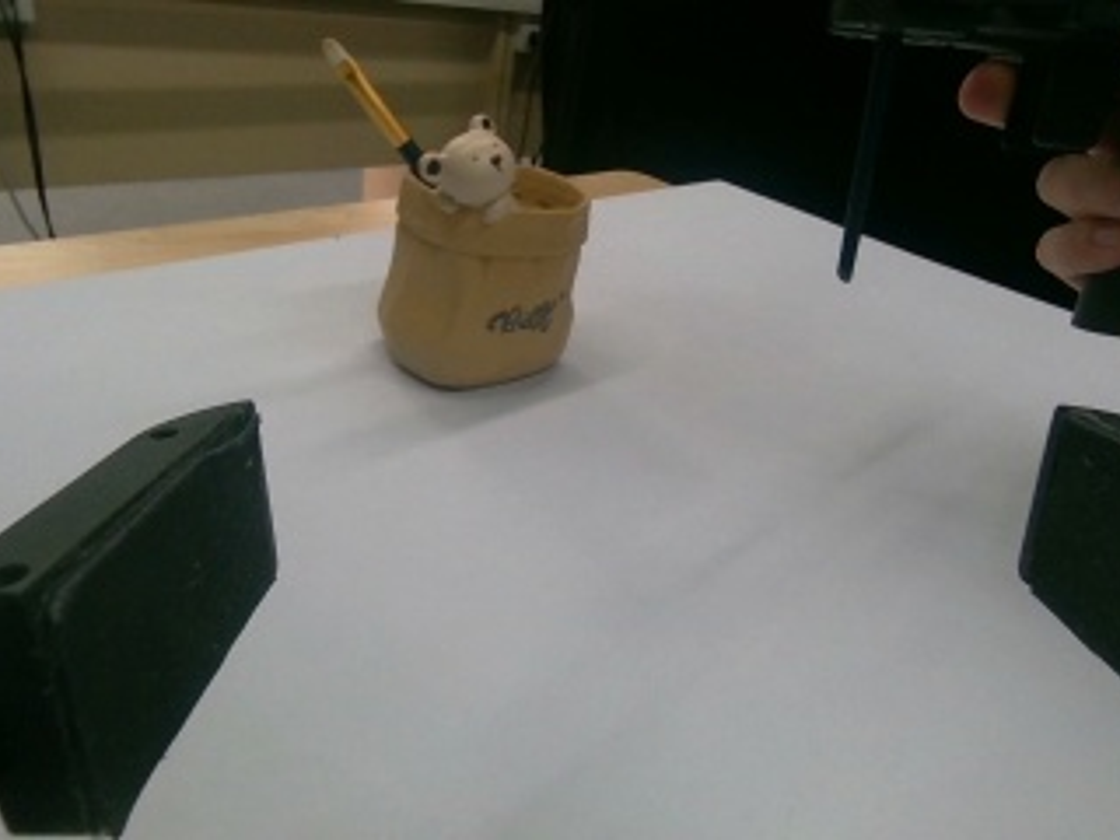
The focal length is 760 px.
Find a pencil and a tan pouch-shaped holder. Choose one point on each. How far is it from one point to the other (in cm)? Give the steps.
Pencil: pixel (404, 138), depth ≈ 29.2 cm
Tan pouch-shaped holder: pixel (477, 292), depth ≈ 29.4 cm
Gap across the image ≈ 6.6 cm
Depth gap = 29.4 - 29.2 = 0.2 cm
Distance = √(gap across the image² + depth gap²) = √(6.6² + 0.2²) = 6.6 cm
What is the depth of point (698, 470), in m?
0.298
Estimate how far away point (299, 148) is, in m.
1.641
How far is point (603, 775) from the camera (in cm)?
18.3
